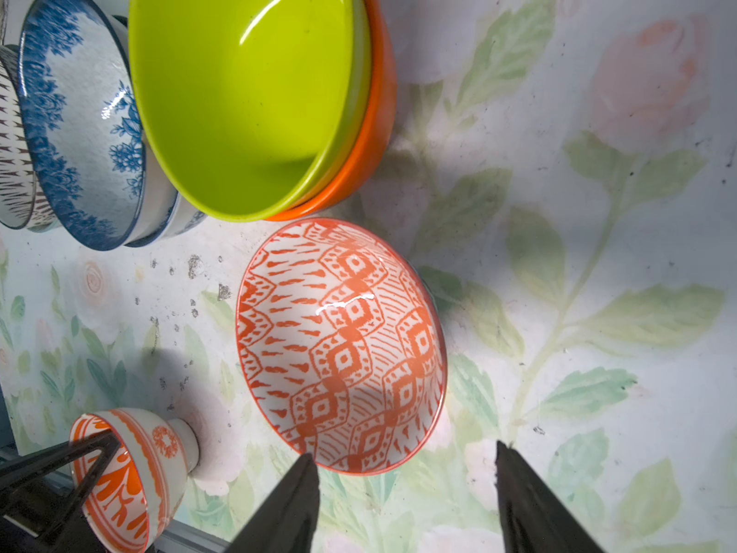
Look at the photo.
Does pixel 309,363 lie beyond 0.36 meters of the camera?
no
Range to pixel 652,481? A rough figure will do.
0.14 meters from the camera.
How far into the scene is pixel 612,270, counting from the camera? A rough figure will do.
The camera is 0.14 meters from pixel 612,270.
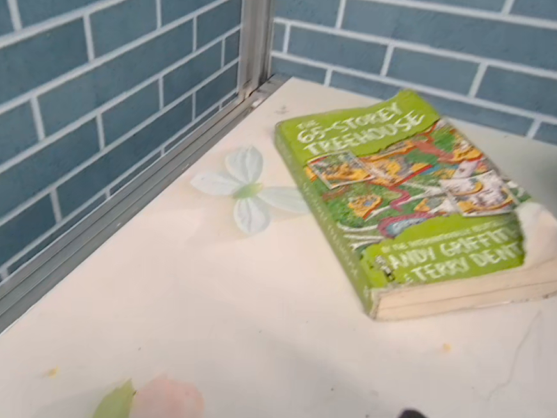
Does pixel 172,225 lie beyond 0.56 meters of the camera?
no
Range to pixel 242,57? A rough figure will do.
0.55 meters from the camera.
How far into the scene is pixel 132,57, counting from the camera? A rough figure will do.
The camera is 0.37 meters from pixel 132,57.
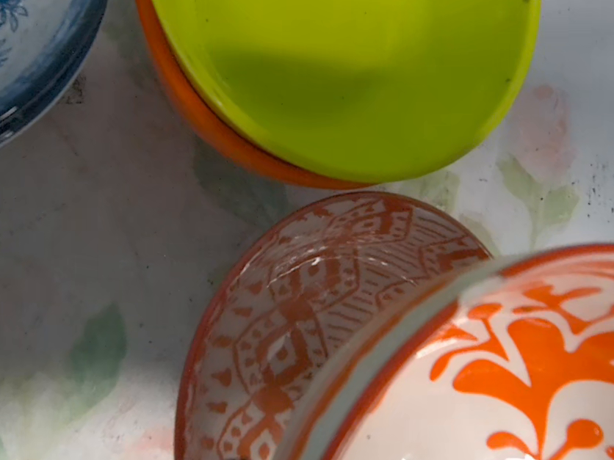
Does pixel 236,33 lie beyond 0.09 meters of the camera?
yes
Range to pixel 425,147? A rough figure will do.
0.14 meters from the camera.
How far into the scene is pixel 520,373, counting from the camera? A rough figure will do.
The camera is 0.12 meters from pixel 520,373.
